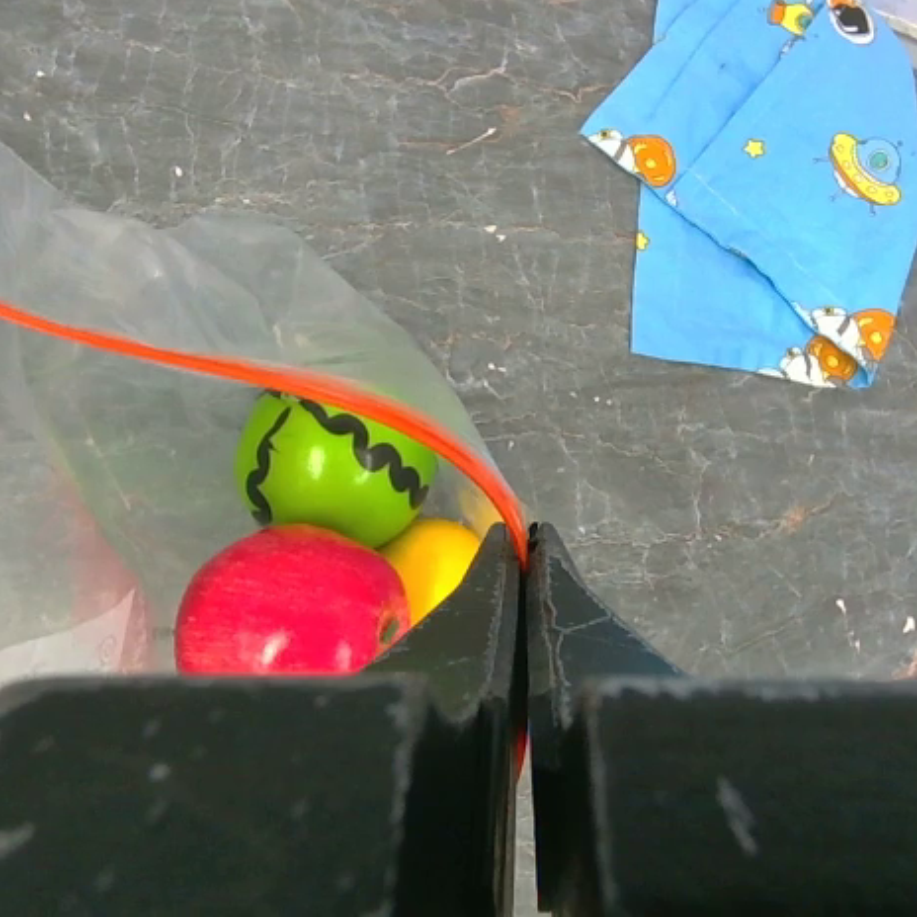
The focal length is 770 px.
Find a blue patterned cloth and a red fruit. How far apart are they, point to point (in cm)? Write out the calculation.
Blue patterned cloth: at (763, 125), depth ≈ 47.4 cm
Red fruit: at (293, 599), depth ≈ 24.8 cm
Gap across the image ≈ 33.1 cm
Depth gap = 47.4 - 24.8 = 22.6 cm
Distance = √(gap across the image² + depth gap²) = √(33.1² + 22.6²) = 40.1 cm
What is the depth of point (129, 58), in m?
0.391
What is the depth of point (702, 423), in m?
0.439
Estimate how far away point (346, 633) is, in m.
0.249
